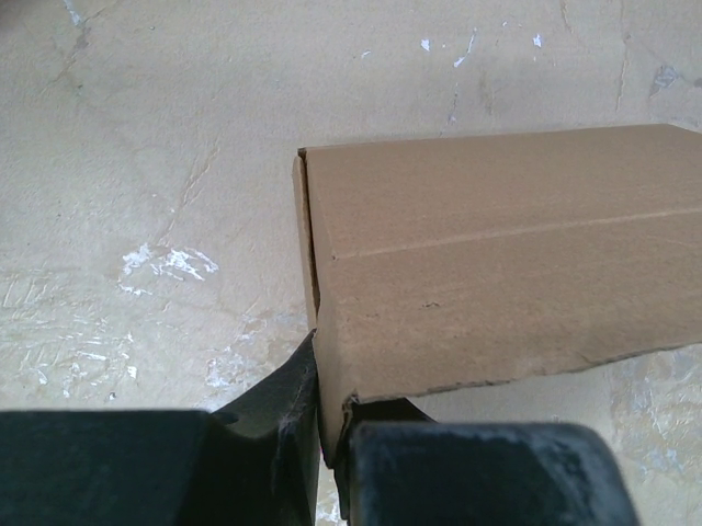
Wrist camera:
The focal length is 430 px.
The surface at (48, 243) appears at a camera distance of 20.7 centimeters.
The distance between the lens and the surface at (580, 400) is 22.8 centimeters.
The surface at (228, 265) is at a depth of 21.6 centimeters.
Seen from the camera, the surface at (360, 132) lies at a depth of 23.6 centimeters.
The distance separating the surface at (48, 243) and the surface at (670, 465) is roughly 34.3 centimeters.
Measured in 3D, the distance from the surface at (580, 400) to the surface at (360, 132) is 18.9 centimeters.
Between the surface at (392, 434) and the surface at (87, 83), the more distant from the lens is the surface at (87, 83).
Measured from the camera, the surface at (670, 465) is 22.9 centimeters away.
